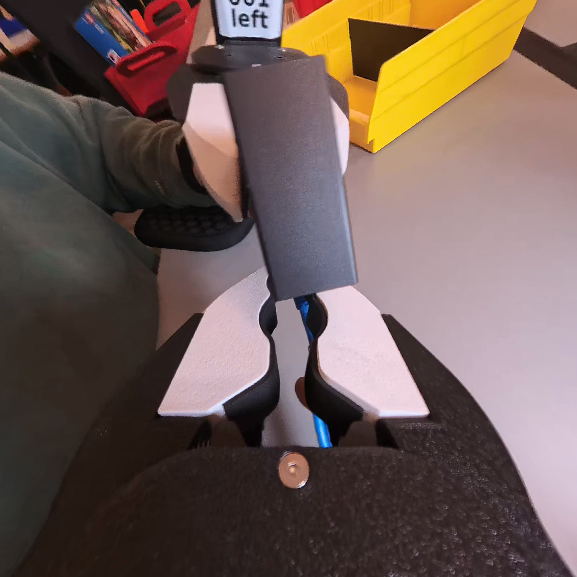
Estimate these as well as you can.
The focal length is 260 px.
how far is the yellow bin @ (438, 75) from the surface at (438, 69) in real life
Report lengths in inches.

0.4 in.

What's nearer the camera in this picture, the surface at (48, 366) or the yellow bin @ (438, 75)?

The surface at (48, 366).

How far from the camera would you say the surface at (566, 540) is (inches)?

5.7 in.

Distance of the surface at (539, 112) from the lens (inches)?

12.3 in.

what is distance of the surface at (493, 361) to the camera
Report lengths in inches.

7.7 in.

